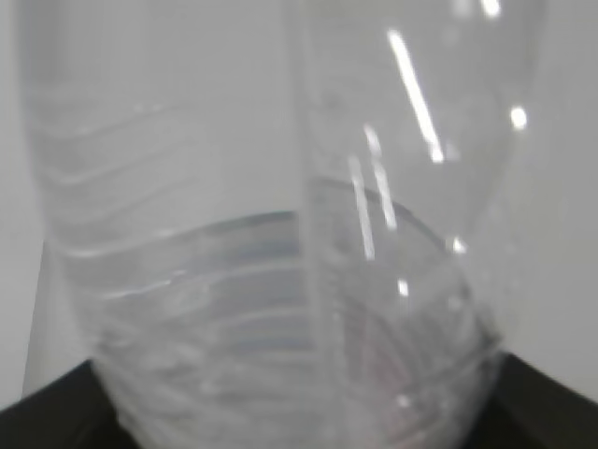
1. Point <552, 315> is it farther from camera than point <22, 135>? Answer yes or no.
No
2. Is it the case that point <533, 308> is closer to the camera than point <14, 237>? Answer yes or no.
Yes
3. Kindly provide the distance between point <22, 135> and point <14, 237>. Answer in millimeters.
89 mm
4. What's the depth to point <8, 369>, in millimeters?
362 mm
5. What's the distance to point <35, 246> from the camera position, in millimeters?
411 mm
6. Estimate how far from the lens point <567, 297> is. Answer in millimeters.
322 mm
